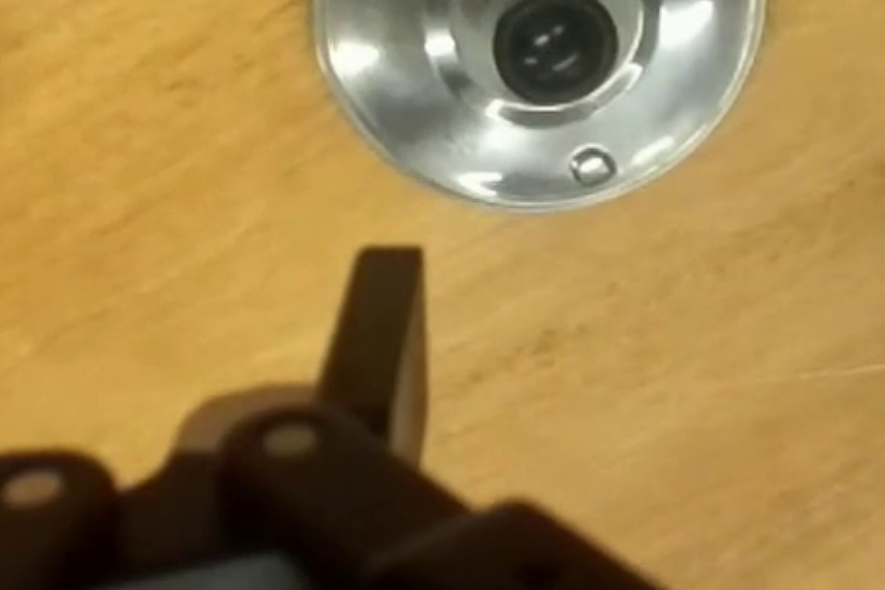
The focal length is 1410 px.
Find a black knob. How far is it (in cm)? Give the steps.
Position in the image: (550, 29)
Edges: (494, 44), (617, 44)
Span in pixels = 617 - 494 = 123 px
Actual span ~ 2.4 cm
Depth = focal length * actual span / span in pixels = 1410 * 2.4 / 123 = 27.5 cm
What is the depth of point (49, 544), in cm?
9.8
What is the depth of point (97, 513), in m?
0.103
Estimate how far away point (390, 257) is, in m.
0.150
